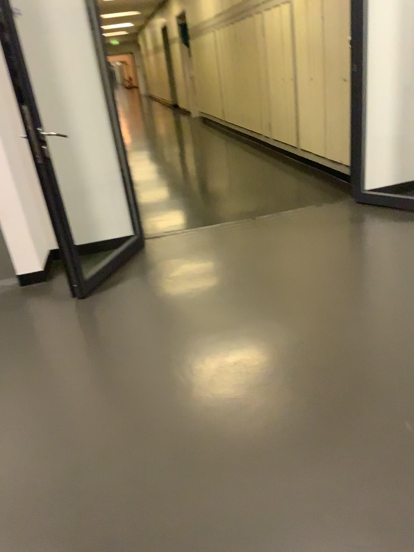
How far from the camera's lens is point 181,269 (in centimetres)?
328

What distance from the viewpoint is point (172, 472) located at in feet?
5.38

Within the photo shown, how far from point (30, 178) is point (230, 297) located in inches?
64.7

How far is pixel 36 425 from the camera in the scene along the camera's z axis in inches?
77.4

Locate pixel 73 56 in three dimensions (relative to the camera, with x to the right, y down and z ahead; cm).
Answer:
(-94, -152, 324)

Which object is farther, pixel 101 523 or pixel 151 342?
pixel 151 342

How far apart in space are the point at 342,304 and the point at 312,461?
1173 millimetres

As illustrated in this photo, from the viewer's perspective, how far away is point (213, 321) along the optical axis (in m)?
2.57

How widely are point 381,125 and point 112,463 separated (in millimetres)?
3450

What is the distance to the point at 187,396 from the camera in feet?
6.60

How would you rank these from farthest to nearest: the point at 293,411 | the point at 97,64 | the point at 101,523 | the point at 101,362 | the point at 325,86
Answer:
1. the point at 325,86
2. the point at 97,64
3. the point at 101,362
4. the point at 293,411
5. the point at 101,523

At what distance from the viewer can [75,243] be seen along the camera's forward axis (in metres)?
3.69

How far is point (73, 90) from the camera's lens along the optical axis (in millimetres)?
3332

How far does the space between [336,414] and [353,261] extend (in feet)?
5.04

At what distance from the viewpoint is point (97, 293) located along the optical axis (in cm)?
311

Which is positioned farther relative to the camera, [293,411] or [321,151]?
[321,151]

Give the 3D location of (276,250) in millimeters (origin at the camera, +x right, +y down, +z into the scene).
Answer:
(523, -148, 3408)

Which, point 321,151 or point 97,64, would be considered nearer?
point 97,64

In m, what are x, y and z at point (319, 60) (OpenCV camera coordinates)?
(1.08, -2.00, 4.36)

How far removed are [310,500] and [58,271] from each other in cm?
252

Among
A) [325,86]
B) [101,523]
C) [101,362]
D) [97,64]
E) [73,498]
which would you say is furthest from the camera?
[325,86]

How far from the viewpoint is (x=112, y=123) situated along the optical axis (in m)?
3.48

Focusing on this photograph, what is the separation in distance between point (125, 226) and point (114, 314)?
1166 millimetres
